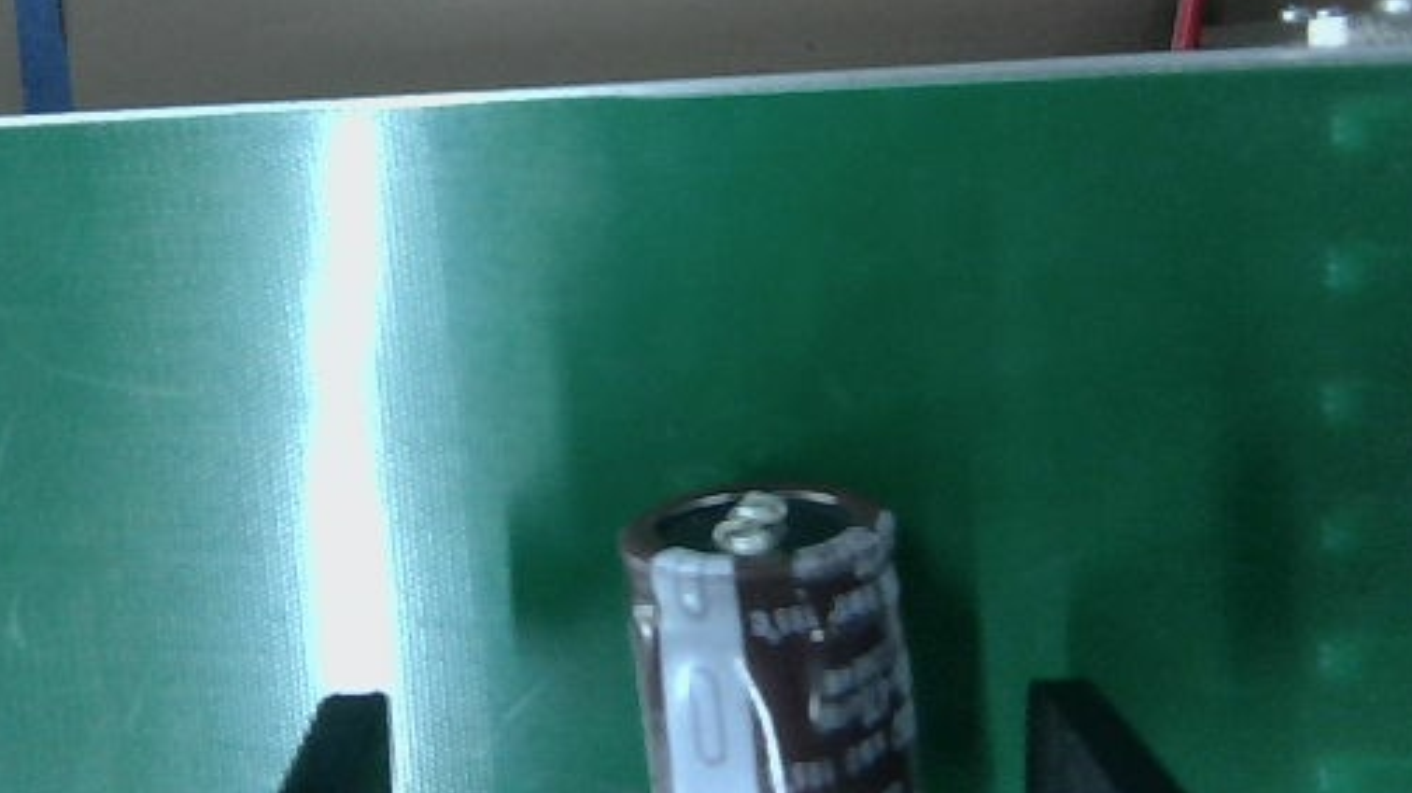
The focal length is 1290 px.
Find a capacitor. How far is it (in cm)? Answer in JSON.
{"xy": [763, 592], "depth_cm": 13.2}
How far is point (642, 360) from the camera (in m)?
0.17
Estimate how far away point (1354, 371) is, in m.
0.15
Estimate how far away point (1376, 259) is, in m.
0.14
